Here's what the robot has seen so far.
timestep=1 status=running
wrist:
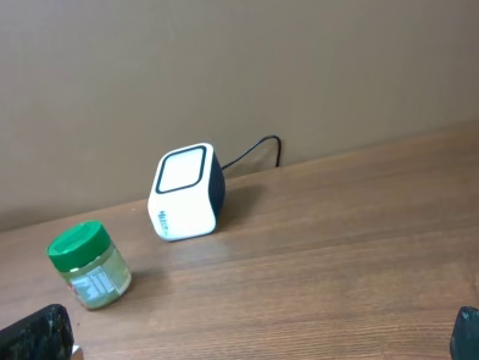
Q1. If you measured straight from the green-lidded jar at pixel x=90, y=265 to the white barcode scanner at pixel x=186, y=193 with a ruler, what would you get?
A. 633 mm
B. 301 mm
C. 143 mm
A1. C

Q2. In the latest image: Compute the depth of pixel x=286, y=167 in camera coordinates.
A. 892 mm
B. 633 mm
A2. B

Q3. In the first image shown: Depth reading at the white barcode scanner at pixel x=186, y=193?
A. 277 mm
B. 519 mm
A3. B

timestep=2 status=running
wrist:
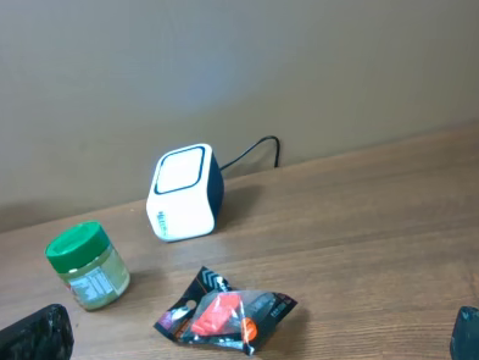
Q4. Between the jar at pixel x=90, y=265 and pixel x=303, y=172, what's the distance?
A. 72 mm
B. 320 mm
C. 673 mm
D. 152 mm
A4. B

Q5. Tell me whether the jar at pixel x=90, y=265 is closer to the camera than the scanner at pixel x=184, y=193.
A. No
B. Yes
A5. B

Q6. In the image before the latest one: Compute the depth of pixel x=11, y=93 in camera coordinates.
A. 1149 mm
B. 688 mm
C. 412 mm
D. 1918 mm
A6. B

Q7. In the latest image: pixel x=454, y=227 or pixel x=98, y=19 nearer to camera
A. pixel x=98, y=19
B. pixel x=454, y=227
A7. B

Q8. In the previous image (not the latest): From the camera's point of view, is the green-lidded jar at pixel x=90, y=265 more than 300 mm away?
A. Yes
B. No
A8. A

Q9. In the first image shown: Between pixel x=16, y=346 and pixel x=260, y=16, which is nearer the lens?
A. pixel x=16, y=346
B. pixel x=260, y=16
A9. A

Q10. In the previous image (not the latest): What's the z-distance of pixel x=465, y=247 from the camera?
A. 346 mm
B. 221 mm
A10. A

